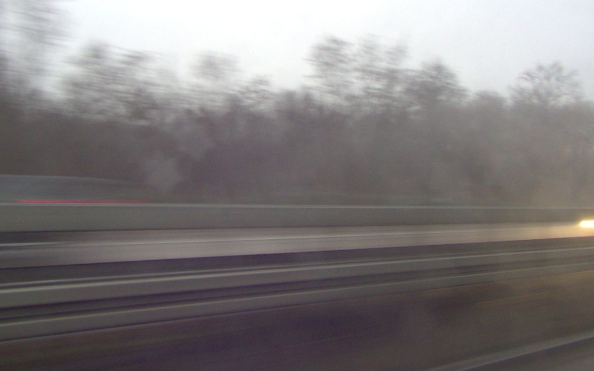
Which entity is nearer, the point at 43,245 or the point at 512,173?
the point at 43,245

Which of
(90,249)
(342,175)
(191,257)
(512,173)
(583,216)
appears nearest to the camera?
(90,249)

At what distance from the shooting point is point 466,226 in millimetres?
5865

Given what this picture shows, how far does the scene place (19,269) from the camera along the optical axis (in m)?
3.45

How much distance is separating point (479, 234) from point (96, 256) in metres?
4.50

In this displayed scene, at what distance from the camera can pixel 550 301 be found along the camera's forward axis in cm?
624

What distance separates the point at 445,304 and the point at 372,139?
45.5 meters

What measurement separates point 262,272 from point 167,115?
36688 mm

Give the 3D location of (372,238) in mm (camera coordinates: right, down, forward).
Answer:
(788, 551, 5432)

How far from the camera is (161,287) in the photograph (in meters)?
3.45

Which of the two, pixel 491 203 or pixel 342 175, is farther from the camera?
pixel 491 203

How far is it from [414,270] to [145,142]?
3098cm

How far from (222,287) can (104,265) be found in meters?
0.99

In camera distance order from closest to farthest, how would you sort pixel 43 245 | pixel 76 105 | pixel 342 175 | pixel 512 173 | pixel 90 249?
1. pixel 43 245
2. pixel 90 249
3. pixel 342 175
4. pixel 512 173
5. pixel 76 105

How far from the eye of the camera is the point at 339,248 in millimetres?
5394

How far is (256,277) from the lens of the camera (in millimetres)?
4012

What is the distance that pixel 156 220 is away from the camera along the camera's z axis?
11.8 feet

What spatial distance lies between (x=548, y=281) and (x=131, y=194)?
603 cm

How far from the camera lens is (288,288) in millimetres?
4211

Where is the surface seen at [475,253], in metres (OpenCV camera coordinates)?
(1.97, 0.73, 5.81)

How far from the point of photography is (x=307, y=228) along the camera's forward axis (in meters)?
4.62

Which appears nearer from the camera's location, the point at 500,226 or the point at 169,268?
the point at 169,268

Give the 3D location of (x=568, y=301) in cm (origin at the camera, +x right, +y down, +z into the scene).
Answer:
(308, 129, 610)
